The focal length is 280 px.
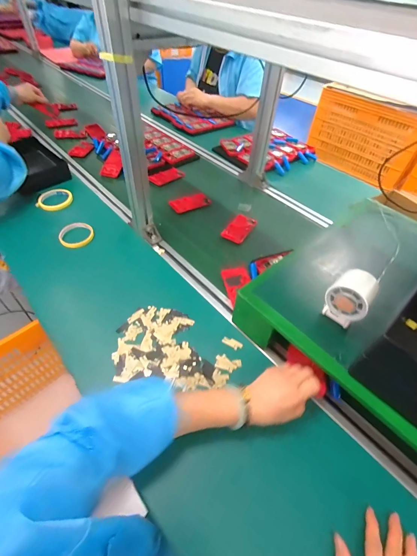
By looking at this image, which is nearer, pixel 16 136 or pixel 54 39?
pixel 16 136

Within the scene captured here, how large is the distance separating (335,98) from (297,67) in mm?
1548

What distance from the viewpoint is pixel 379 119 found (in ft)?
4.894

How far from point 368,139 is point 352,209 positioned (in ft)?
3.772

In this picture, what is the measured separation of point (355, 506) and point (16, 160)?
3.319ft

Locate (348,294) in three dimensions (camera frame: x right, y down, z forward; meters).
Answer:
(0.207, 0.025, 0.414)

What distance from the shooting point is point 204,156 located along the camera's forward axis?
1.046 meters

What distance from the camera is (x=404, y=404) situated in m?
0.475

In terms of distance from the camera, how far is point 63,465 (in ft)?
0.897

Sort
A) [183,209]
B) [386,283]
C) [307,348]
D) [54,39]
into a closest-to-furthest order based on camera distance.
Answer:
1. [307,348]
2. [386,283]
3. [183,209]
4. [54,39]

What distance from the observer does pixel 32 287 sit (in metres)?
0.761

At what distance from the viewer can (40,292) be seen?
30.34 inches

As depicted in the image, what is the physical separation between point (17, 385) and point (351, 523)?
111.1cm

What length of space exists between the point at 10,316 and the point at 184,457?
4.438 ft

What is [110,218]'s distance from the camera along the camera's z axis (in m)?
0.775

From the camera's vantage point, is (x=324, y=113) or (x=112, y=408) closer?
(x=112, y=408)

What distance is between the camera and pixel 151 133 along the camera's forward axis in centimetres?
109.5

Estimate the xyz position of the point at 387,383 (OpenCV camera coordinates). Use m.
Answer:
(0.314, 0.184, 0.490)

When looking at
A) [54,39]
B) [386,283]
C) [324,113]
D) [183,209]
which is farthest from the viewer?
[54,39]

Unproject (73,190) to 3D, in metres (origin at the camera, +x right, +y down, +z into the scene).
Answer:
(-0.410, -0.265, 0.846)

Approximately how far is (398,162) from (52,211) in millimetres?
1739

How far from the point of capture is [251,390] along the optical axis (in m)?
0.430
